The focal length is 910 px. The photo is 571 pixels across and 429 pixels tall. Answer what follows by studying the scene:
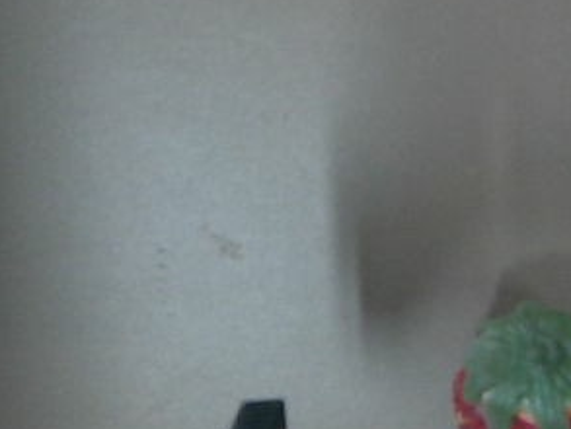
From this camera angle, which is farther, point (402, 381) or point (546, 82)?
point (402, 381)

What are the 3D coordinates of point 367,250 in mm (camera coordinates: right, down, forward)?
(16, 7, 182)

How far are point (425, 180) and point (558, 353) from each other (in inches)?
1.61

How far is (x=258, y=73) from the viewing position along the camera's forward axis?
17.6 centimetres

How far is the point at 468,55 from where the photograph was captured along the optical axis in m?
0.167

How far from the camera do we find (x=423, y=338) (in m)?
0.184

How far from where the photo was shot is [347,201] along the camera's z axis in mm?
180

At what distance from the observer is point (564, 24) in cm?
16.2

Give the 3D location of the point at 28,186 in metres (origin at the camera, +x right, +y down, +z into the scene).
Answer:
(-0.051, -0.006, 0.191)

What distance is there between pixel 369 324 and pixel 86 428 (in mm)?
65

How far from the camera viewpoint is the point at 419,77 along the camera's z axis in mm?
170

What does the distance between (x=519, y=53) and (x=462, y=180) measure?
0.027 meters

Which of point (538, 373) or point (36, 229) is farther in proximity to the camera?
point (36, 229)

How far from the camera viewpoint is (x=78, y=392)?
202 millimetres

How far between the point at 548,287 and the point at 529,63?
4.5cm

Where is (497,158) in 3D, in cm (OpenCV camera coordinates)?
(4.1, -1.0, 17.2)

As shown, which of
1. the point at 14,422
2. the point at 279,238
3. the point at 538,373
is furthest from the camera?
the point at 14,422

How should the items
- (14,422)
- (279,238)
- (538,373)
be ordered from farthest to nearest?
(14,422)
(279,238)
(538,373)

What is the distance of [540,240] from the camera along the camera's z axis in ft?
0.572

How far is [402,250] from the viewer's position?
7.09 inches

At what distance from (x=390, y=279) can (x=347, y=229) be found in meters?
0.013

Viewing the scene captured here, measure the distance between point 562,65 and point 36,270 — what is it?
0.114 m

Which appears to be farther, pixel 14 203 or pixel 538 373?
pixel 14 203
